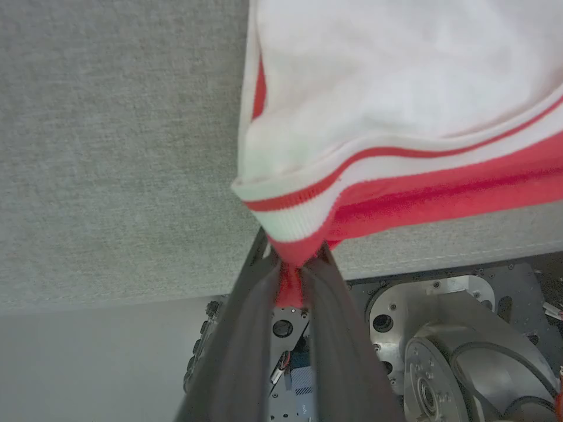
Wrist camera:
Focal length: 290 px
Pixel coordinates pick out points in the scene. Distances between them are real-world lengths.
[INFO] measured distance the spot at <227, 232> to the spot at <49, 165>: 7.6 centimeters
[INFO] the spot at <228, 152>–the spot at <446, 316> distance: 35.2 centimeters
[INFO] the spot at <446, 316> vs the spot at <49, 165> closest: the spot at <49, 165>
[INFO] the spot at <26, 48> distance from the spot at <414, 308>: 41.7 centimeters
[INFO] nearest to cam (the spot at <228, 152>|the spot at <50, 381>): the spot at <228, 152>
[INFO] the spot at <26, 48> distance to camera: 9.4 centimeters
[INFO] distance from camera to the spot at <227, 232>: 12.9 centimeters
